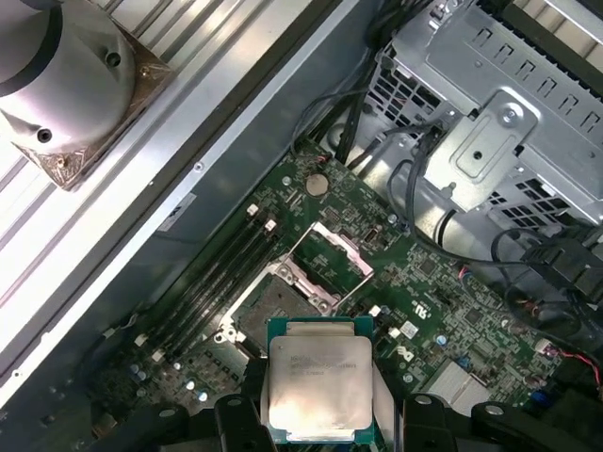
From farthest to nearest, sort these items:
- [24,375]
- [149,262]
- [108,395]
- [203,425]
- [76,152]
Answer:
[76,152] > [108,395] > [149,262] > [24,375] > [203,425]

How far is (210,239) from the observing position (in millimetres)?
336

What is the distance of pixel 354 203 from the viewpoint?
0.34 m

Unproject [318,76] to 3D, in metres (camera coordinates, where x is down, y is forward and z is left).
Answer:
(-0.110, 0.268, -0.014)

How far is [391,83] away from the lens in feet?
0.96

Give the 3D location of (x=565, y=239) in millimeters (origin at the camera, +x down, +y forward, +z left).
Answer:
(7, 263, -189)

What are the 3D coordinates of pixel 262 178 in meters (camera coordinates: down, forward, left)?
(-0.046, 0.336, 0.033)

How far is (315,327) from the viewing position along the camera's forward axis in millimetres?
160

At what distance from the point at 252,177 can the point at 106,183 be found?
0.16 m

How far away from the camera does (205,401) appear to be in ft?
1.06

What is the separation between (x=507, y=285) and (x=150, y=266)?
0.30 m

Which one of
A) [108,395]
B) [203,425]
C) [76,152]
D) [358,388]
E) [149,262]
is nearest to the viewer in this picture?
[203,425]

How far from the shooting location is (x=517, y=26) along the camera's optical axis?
0.26m

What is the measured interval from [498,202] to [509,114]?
96mm

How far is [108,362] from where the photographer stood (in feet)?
1.08

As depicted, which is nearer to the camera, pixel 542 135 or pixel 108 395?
pixel 542 135

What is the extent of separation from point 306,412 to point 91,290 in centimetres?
12.1

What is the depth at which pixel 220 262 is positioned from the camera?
333 millimetres

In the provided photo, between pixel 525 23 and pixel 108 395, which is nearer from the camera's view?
pixel 525 23

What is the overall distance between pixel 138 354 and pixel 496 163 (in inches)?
12.90

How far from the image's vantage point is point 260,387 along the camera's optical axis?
128mm

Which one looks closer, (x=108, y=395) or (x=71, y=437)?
(x=71, y=437)

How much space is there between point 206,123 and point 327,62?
0.377 ft
